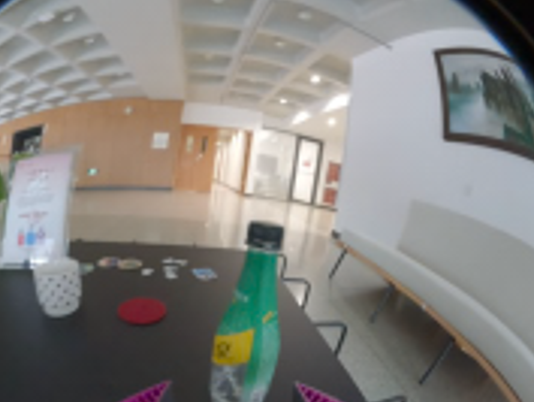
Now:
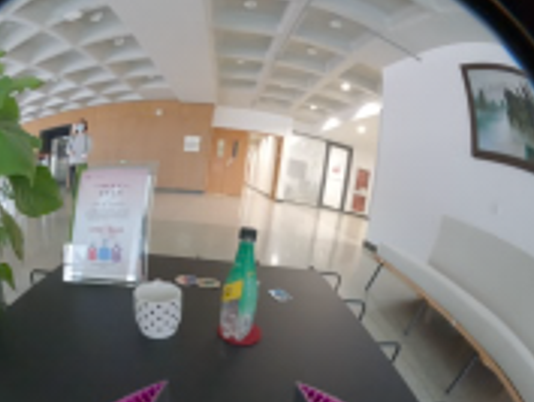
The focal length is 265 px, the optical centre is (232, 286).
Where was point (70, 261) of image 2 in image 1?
[3, 248]
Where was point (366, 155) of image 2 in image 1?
[336, 148]
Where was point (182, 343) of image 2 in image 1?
[78, 320]
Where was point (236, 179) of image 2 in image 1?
[206, 175]
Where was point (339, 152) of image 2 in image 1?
[309, 146]
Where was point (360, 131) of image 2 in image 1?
[330, 124]
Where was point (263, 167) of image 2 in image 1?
[233, 163]
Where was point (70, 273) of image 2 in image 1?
[2, 260]
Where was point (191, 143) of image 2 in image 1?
[160, 140]
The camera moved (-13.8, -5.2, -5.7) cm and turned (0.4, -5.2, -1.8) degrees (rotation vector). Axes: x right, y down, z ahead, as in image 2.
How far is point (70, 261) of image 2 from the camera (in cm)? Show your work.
In image 1: (3, 248)
Lens distortion: too large to triangulate
Depth ≈ 61.9 cm
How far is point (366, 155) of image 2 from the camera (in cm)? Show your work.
In image 1: (336, 148)
Lens distortion: too large to triangulate
Depth ≈ 526.3 cm
